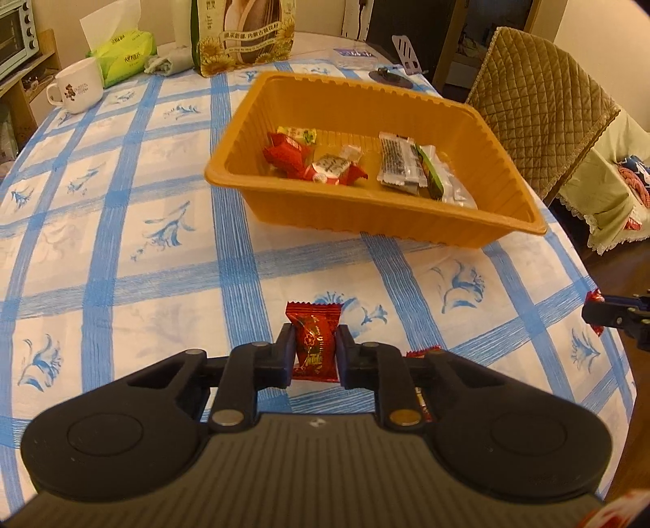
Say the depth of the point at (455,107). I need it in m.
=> The depth is 0.316m.
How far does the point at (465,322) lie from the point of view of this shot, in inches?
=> The depth is 8.6in.
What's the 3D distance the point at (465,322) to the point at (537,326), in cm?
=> It comes to 8.7cm.
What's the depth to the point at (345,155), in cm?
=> Around 30.0cm.
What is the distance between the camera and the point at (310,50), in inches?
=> Somewhere near 22.2in.
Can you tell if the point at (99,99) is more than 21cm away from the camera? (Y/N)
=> Y
